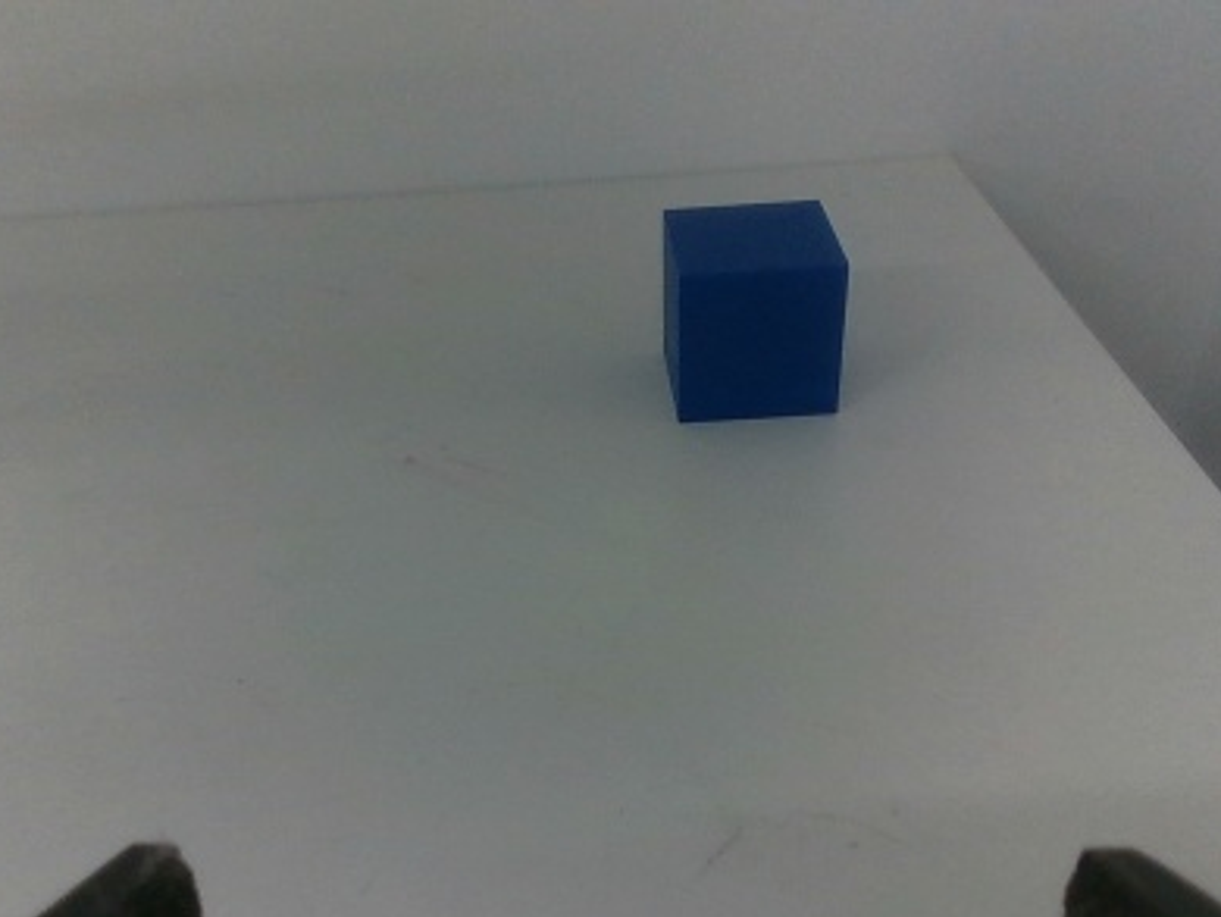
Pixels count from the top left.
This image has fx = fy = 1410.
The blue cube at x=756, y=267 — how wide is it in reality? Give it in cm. 5.4 centimetres
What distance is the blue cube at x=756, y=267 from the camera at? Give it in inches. 16.6 inches
